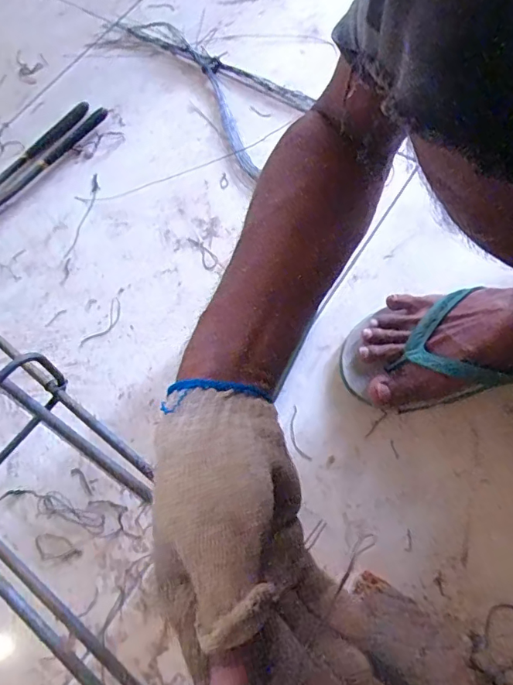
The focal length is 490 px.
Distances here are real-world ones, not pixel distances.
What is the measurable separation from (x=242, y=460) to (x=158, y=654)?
29.5 centimetres

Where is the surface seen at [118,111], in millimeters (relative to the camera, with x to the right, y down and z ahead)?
(-178, -300, 624)

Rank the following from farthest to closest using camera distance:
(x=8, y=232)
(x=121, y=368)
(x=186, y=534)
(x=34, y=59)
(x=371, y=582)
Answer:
(x=34, y=59), (x=8, y=232), (x=121, y=368), (x=371, y=582), (x=186, y=534)

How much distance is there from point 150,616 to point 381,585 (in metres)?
0.208

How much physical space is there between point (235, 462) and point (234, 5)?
74.2 centimetres

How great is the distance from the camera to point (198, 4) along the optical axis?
0.715 meters

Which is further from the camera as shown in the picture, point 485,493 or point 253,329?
point 485,493

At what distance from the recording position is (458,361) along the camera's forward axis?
0.466 metres

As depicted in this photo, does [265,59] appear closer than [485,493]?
No

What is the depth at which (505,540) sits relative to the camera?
1.479 ft

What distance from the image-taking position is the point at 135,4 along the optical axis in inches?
27.65

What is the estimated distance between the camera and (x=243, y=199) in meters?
0.587

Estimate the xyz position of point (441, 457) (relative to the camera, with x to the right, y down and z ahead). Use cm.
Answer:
(17.8, 11.0, 47.8)

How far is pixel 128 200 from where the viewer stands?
22.99 inches

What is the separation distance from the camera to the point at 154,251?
1.848ft

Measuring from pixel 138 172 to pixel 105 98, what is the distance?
0.118m

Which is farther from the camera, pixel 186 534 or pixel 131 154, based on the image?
pixel 131 154

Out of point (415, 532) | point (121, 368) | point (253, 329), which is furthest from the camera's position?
point (121, 368)

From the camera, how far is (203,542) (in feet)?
0.702

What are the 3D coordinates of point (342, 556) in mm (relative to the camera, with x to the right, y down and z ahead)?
(77, 192, 444)

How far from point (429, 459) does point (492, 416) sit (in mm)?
78

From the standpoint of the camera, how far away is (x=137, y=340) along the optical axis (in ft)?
1.718

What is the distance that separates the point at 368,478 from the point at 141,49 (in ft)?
2.069
